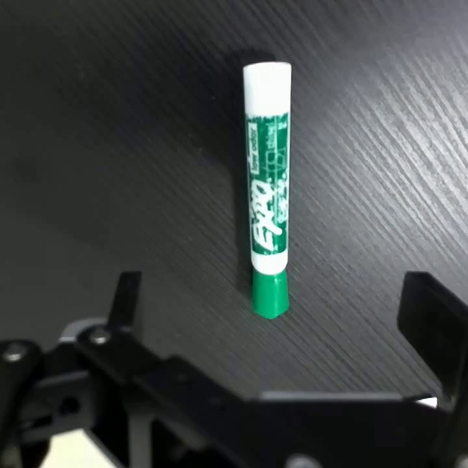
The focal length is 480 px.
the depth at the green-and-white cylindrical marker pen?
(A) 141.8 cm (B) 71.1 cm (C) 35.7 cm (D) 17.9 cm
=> D
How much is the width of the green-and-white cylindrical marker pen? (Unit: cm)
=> 1.7 cm
